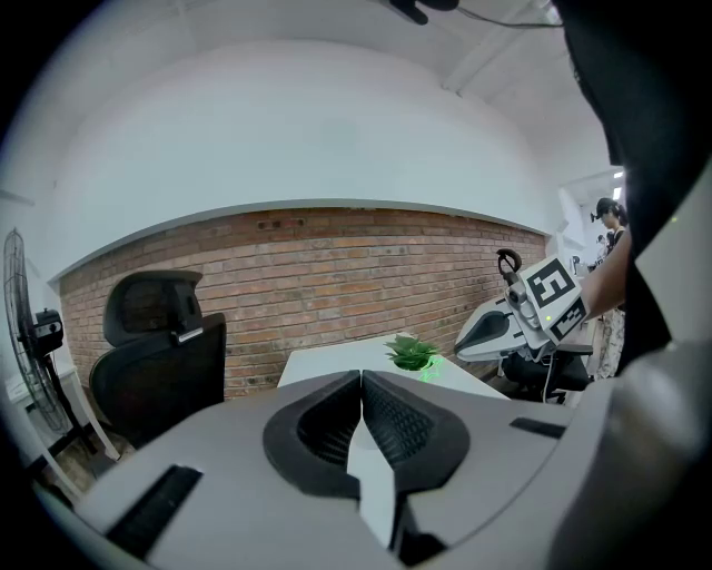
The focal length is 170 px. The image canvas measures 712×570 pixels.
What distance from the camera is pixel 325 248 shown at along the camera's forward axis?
2.693 feet

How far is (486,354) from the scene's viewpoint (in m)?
0.194

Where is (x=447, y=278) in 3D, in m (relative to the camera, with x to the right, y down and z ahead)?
(0.598, -0.046, 1.037)

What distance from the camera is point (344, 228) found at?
0.842 m

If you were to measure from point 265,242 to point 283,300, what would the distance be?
0.296 meters

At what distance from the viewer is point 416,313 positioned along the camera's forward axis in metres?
0.976

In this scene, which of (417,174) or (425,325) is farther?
(425,325)

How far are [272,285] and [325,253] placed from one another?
305mm

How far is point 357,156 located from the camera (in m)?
0.702

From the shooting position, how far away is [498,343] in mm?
188

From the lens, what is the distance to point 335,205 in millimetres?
753

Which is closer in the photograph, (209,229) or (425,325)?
(209,229)

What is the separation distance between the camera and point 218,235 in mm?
675

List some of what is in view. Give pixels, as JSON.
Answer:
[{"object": "green glow", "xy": [433, 364]}]

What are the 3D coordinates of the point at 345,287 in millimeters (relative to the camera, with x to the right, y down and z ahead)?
(-63, 11, 855)

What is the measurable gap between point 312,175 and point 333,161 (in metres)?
0.124

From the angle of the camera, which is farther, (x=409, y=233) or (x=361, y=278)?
(x=409, y=233)

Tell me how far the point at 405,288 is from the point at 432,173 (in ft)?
2.283
